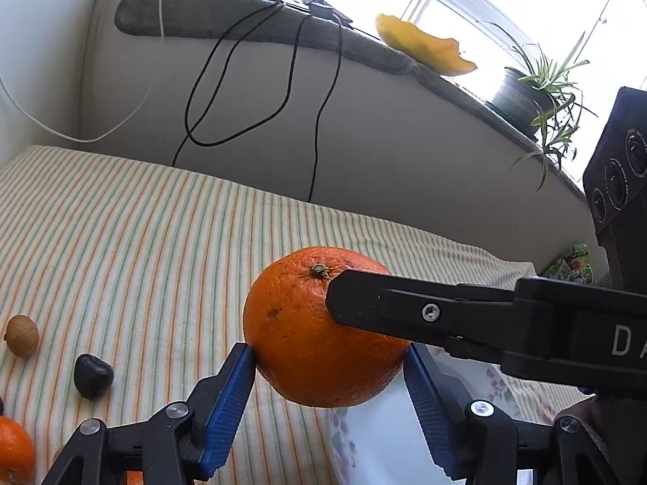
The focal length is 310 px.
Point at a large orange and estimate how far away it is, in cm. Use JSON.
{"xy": [317, 362], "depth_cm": 10.6}
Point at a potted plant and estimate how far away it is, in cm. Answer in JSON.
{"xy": [539, 99], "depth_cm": 39.9}
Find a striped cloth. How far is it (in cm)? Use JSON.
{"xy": [132, 262], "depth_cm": 20.1}
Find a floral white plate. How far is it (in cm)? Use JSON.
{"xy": [388, 475], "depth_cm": 16.4}
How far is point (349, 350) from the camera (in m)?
0.106
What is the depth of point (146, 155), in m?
0.368
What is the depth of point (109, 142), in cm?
34.7
